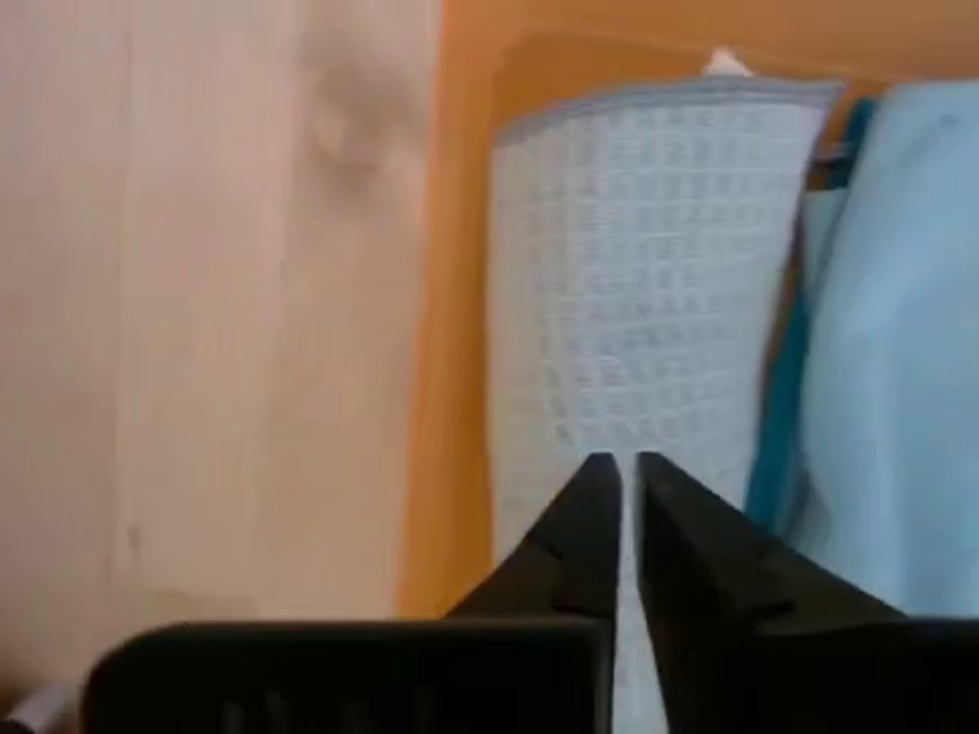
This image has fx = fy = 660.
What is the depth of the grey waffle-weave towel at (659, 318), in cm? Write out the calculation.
Physical size ≈ 7.4 cm
Edge pixels: (488, 318), (771, 318)
Size in pixels = 771 − 488 = 283 px
Distance = focal length × physical size ÷ size in pixels = 660 × 7.4 ÷ 283 = 17.3 cm
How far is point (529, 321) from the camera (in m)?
0.162
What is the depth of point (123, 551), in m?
0.202
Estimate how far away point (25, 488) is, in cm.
19.6
